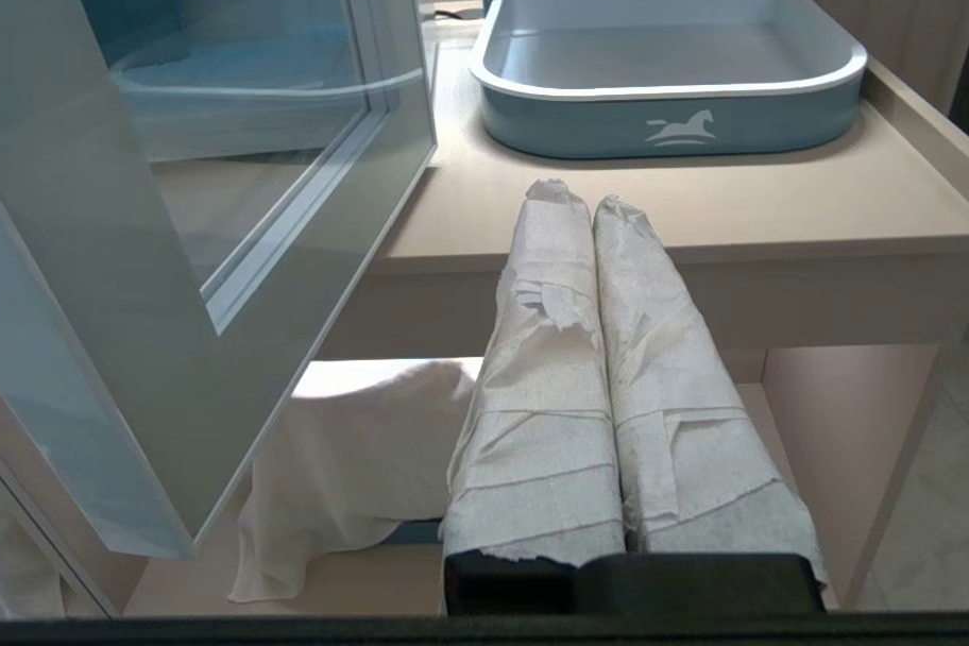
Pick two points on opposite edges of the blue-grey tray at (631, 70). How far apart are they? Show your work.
Real span ≈ 32.5 cm
Endpoints: (475, 76), (866, 62)
Apparent span = √((866 − 475)² + (76 − 62)²) = 391 px
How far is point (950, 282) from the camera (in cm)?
49.5
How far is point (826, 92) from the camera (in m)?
0.546
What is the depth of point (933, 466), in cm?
135.9
